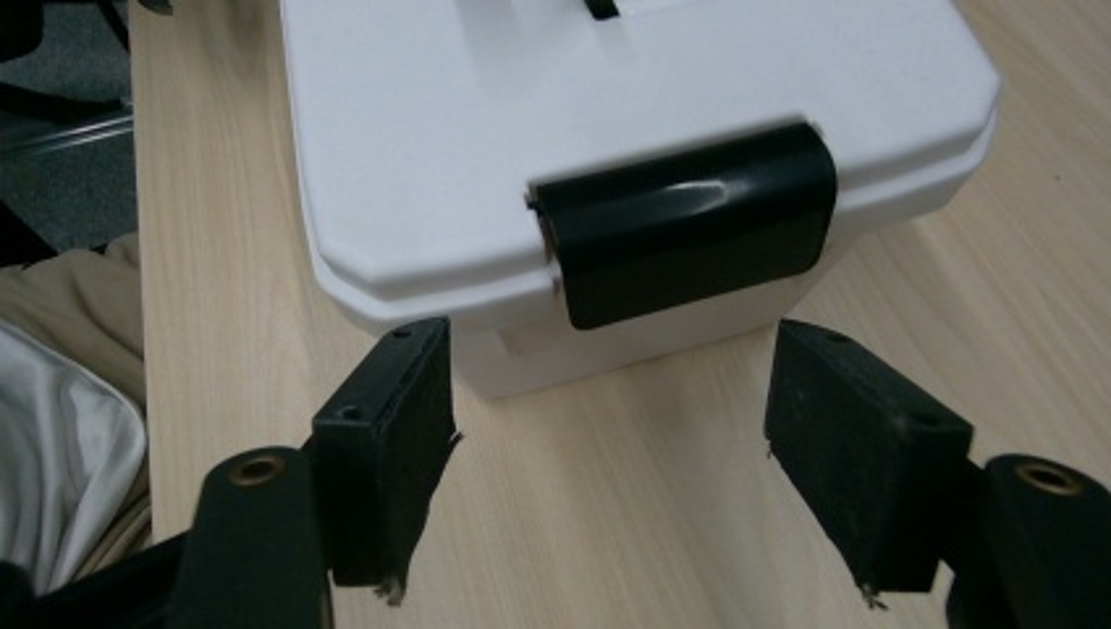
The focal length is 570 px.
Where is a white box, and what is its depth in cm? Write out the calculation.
Pixel: (467, 98)
Edge pixels: (302, 197), (949, 197)
Span in the image = 949 - 302 = 647 px
Physical span ≈ 16.4 cm
Distance = focal length · physical span / span in the image = 570 · 16.4 / 647 = 14.4 cm
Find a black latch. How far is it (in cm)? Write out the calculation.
Pixel: (679, 229)
Edge pixels: (559, 257), (834, 189)
Span in the image = √((834 - 559)² + (257 - 189)²) = 283 px
Physical span ≈ 6.6 cm
Distance = focal length · physical span / span in the image = 570 · 6.6 / 283 = 13.3 cm
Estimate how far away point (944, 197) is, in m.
0.148
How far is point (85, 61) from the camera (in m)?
1.184
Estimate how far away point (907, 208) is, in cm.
14.6
